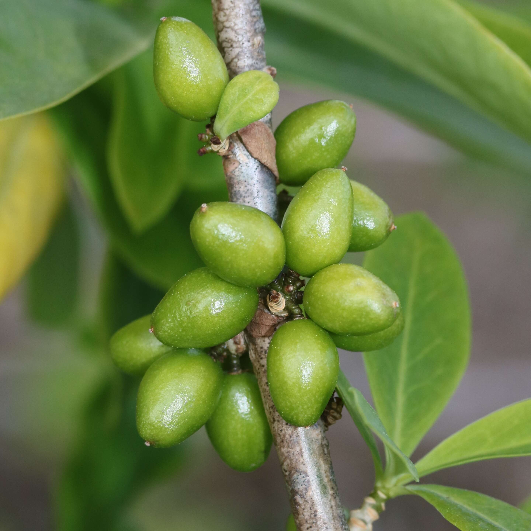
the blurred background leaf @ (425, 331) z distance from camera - 0.10 m
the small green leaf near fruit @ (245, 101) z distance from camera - 0.07 m
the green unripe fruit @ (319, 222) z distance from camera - 0.07 m
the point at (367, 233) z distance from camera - 0.08 m
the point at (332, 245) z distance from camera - 0.07 m
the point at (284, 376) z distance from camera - 0.07 m
